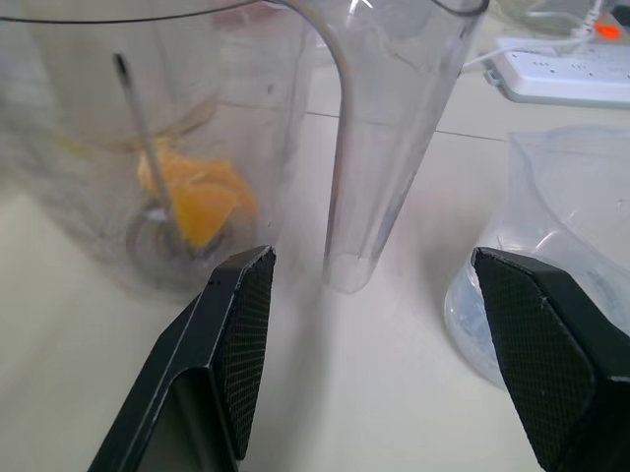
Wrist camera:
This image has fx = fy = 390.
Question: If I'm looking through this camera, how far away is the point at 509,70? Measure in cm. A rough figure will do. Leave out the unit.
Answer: 37

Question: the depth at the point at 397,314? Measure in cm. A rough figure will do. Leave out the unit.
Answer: 21

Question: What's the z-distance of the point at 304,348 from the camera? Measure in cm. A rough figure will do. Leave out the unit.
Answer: 19

